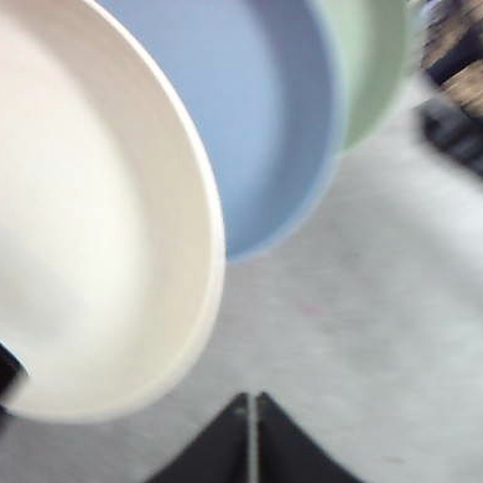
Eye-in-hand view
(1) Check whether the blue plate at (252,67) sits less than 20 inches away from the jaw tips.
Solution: Yep
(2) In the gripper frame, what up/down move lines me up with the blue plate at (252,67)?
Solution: Up 3.2 inches
